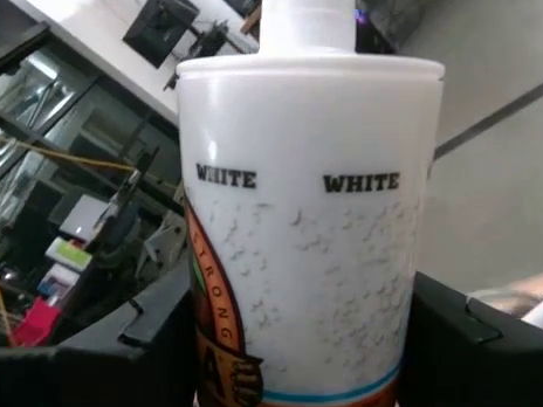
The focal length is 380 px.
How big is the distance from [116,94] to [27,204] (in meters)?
1.415

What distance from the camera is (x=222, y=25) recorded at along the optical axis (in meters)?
2.705

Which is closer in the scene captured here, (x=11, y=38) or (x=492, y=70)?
(x=492, y=70)

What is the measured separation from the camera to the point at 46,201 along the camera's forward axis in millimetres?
3242

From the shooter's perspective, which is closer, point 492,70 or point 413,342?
point 413,342

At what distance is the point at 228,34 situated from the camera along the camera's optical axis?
9.389 ft

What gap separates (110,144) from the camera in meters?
3.660

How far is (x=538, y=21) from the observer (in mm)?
1620

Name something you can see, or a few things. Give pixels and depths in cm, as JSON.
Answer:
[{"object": "nozzle", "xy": [308, 14], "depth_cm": 6.6}]

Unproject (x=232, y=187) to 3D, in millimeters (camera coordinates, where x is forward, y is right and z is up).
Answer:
(61, -6, 3)

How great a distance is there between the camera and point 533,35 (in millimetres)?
1604

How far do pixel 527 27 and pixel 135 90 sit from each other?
3344 millimetres

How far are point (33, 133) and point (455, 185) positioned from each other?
331.6 centimetres

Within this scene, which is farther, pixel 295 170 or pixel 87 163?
pixel 87 163

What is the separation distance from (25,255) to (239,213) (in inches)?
143.66

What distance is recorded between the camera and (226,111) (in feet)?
0.192

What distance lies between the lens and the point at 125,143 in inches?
147.82

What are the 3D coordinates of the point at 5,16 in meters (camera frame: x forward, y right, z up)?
(3.362, -2.471, 1.732)
